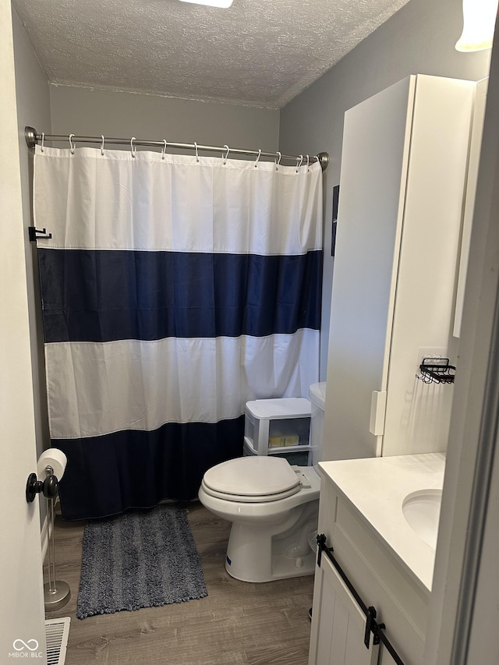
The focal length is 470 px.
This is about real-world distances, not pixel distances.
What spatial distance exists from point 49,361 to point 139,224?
79 cm

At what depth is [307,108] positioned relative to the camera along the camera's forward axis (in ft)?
8.71

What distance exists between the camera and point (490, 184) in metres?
0.45

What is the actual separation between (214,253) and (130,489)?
133 centimetres

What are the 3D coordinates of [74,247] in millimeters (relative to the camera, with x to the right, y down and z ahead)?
(-826, -401, 2230)

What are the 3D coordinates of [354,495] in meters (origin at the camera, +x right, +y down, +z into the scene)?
(0.28, 0.43, 1.25)

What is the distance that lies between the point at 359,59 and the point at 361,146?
2.74 feet

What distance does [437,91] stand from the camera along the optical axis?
4.40 feet

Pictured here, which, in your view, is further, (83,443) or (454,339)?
(83,443)

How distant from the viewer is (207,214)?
94.2 inches

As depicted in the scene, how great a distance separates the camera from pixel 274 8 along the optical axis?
1.84m

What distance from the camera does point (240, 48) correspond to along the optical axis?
2.21 m

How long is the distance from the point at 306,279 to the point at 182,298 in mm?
687

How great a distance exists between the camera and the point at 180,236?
7.79ft

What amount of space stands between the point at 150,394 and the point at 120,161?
1156 mm

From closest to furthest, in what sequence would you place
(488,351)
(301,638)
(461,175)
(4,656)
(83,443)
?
(488,351)
(4,656)
(461,175)
(301,638)
(83,443)

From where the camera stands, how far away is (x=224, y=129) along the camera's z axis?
2975 millimetres

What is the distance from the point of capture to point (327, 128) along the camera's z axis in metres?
2.44

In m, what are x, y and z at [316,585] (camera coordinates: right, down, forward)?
(0.21, 0.78, 1.46)

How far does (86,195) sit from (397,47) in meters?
1.46

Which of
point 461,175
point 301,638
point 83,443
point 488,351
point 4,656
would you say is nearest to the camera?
point 488,351

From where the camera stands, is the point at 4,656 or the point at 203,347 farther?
the point at 203,347

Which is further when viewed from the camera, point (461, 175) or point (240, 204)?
point (240, 204)
